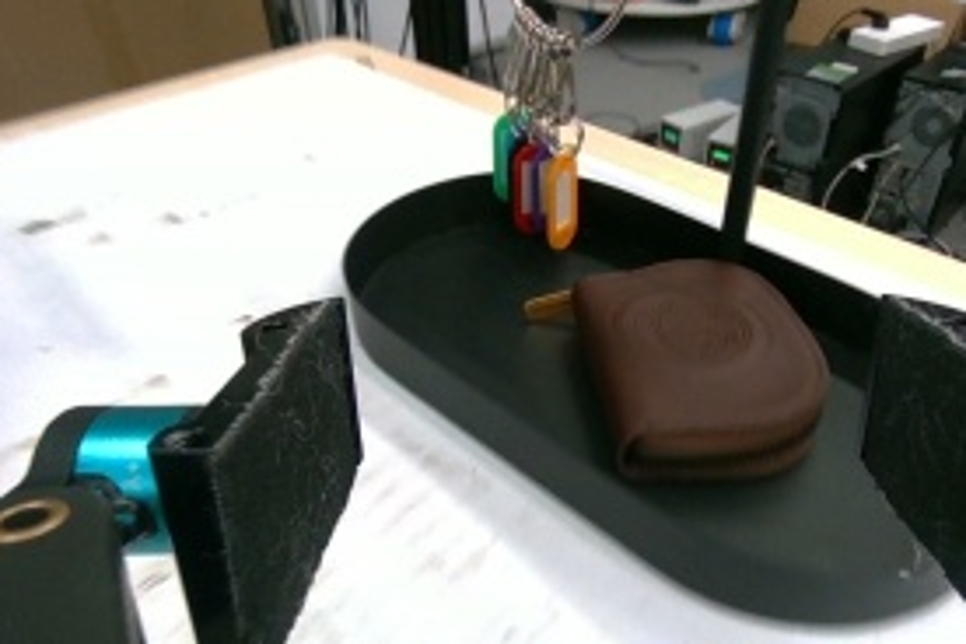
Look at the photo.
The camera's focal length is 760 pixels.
in this photo, which way does the brown leather pouch have to slide to end up at the black oval tray at <418, 285>: right or left? Left.
Does the brown leather pouch measure over 40 mm across? Yes.
